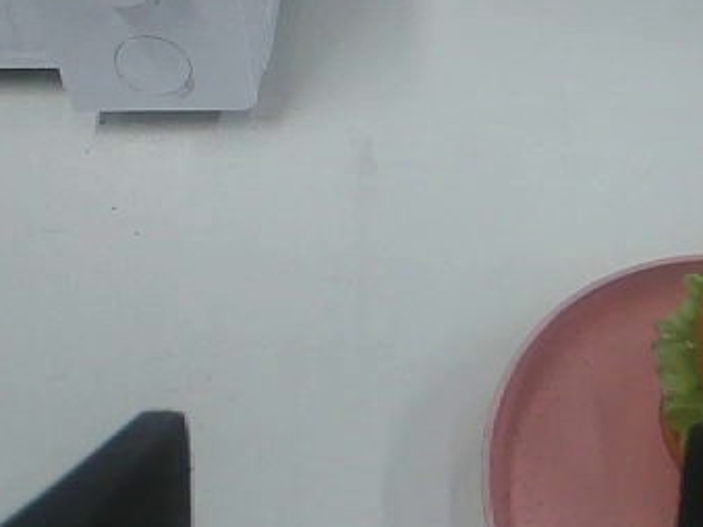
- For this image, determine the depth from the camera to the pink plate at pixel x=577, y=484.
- I'd estimate 36.0 cm.
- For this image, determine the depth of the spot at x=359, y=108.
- I'd estimate 50.3 cm.
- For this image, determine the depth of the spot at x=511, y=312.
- I'd estimate 41.4 cm.
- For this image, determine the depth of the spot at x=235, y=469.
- I'd estimate 37.9 cm.
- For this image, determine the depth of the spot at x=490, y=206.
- I'd estimate 45.4 cm.
